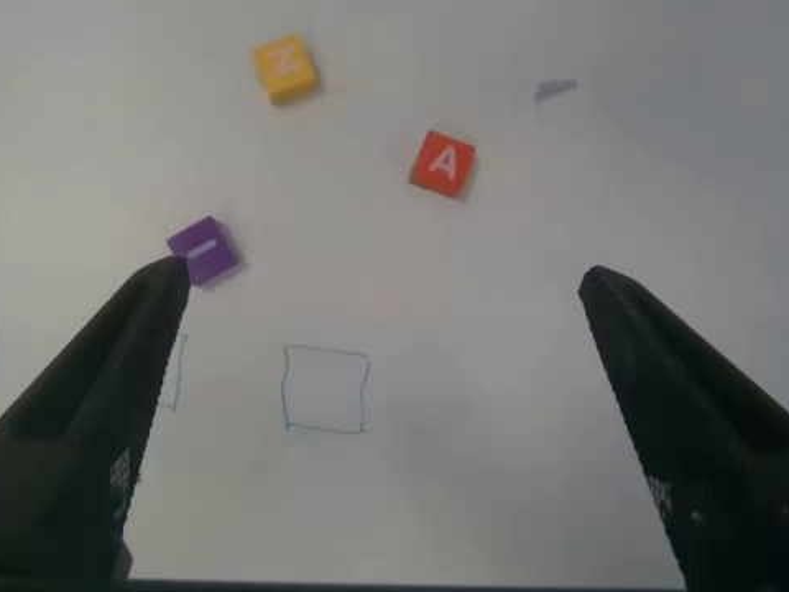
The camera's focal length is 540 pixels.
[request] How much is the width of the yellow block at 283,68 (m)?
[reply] Roughly 0.033 m
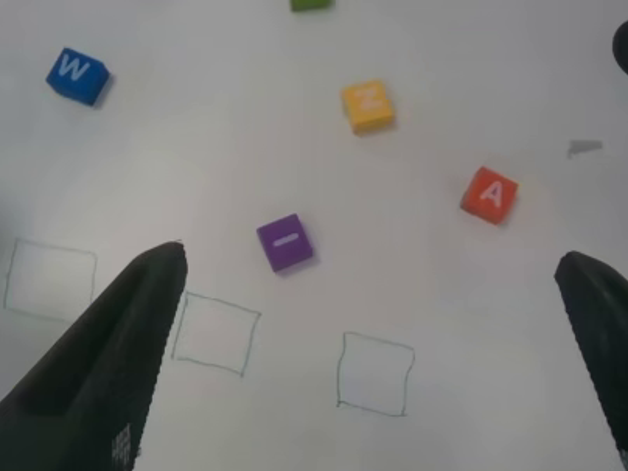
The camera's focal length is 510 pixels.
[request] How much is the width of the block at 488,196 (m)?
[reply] Roughly 0.035 m
